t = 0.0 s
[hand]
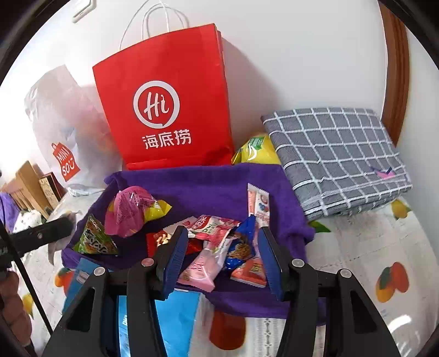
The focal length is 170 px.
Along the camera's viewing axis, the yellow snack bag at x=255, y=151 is 295 millimetres out.
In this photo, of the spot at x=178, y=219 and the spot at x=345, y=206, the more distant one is the spot at x=178, y=219.
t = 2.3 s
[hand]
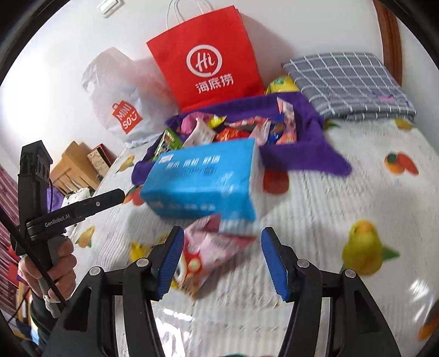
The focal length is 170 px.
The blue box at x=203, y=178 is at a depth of 182 millimetres.
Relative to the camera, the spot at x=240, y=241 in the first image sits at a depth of 172 millimetres.
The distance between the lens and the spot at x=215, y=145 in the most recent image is 214 millimetres.
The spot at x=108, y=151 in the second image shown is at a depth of 731 millimetres.
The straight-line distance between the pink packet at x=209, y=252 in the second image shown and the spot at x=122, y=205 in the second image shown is 262 millimetres.
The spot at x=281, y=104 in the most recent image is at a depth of 275 millimetres.
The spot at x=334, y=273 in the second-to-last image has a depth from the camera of 67 millimetres.
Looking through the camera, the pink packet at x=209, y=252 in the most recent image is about 137 millimetres away.
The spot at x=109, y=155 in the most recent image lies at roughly 747 millimetres from the camera.
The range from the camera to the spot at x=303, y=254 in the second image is 147 millimetres.
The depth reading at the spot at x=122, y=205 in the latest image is 307 millimetres.
